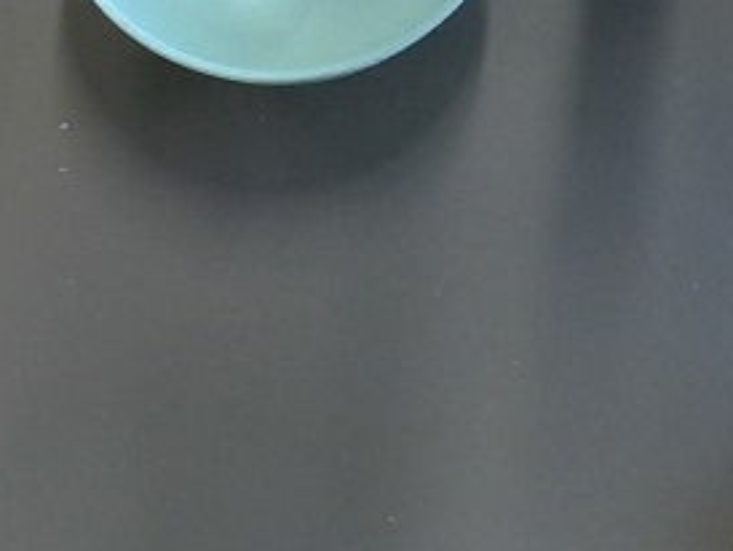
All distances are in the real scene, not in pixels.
### The spot at pixel (86,234) to the spot at pixel (603,148), how far?
16.3 centimetres

### Camera distance of the spot at pixel (603,148)?
38.7 centimetres

### Is the spot at pixel (159,480) more than 100 centimetres from where the picture was taken? Return a boolean.
False

### The spot at pixel (694,341) — depth?
38.1 centimetres

### Depth reading at the spot at pixel (218,4)?
37.9 centimetres

### Tell me how far into the scene the spot at pixel (86,234) sits, measured from the camera.
38.8 centimetres

### Need depth of the spot at pixel (78,391) from the camera.
38.3 centimetres

